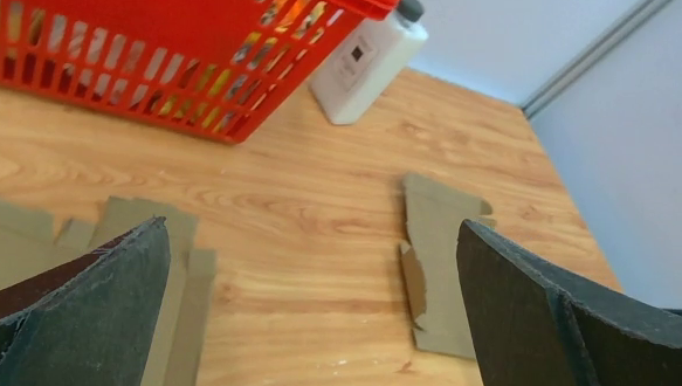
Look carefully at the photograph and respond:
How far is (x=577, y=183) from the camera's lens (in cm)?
98.4

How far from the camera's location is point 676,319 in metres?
0.088

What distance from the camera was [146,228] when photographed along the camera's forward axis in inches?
5.10

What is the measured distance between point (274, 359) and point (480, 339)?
1.077ft

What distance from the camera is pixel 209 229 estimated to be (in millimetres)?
467

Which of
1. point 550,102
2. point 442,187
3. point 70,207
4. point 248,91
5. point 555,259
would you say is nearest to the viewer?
point 70,207

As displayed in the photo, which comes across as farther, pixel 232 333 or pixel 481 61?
pixel 481 61

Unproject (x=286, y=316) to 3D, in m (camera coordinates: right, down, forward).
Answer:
(-0.050, 0.111, 0.461)

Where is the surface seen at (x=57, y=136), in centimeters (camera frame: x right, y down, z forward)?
(-25.0, -5.0, 43.0)

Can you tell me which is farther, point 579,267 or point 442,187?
point 579,267

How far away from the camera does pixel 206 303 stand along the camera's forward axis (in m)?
0.423

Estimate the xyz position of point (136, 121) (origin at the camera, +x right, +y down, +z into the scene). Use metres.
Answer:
(-0.202, -0.071, 0.486)

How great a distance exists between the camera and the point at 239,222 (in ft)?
1.603

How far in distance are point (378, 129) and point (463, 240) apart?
0.577 meters

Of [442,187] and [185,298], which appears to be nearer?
[185,298]

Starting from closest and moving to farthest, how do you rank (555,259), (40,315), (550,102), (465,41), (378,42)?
(40,315) < (378,42) < (555,259) < (465,41) < (550,102)

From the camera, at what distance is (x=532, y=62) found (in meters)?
0.969

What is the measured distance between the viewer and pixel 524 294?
0.105 meters

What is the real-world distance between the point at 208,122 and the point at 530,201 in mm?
564

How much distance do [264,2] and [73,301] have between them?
0.327 m

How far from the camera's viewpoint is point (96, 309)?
0.098 m

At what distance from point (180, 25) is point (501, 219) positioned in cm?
54.6

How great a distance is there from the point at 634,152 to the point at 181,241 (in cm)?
81.0
